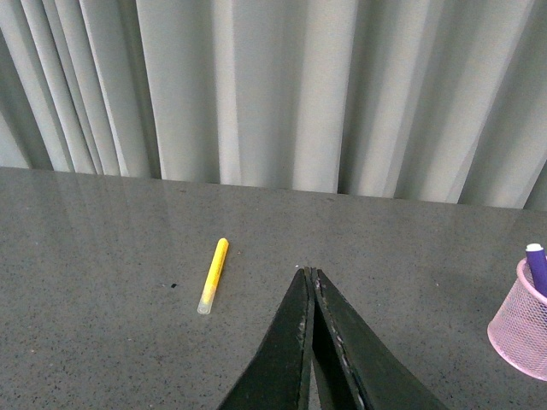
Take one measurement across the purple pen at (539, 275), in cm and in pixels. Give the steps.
Real span ≈ 5.1 cm
Opposite edges: (533, 244), (544, 295)
Span in pixels = √((544 − 533)² + (295 − 244)²) = 52 px
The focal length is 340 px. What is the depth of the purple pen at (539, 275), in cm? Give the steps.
Depth = focal length × real span / span in pixels = 340 × 5.1 / 52 = 33.3 cm
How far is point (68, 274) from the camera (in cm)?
44.6
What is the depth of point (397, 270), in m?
0.48
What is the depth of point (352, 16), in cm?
50.7
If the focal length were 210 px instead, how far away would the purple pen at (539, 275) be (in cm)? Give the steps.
Depth = focal length × real span / span in pixels = 210 × 5.1 / 52 = 20.6 cm
